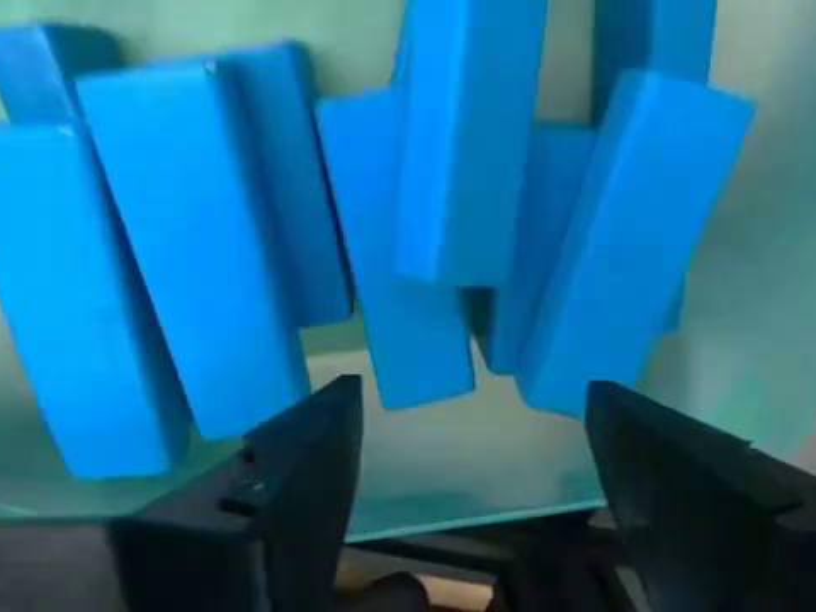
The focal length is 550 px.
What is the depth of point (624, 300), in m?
0.116
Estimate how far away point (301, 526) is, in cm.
7.0
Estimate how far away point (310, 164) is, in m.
0.111
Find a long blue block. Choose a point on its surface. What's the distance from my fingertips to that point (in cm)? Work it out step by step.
Where the fingertips would meet: pixel (473, 407), depth ≈ 11.0 cm
Long blue block: pixel (164, 109), depth ≈ 9.2 cm
Forward = object depth - fingertip depth = 9.2 - 11.0 = -1.8 cm
Right of the fingertips ≈ -5.4 cm
Down from the fingertips ≈ -5.3 cm
Distance = √(forward² + right² + down²) = √((-1.8)² + (-5.4)² + (-5.3)²) = 7.8 cm
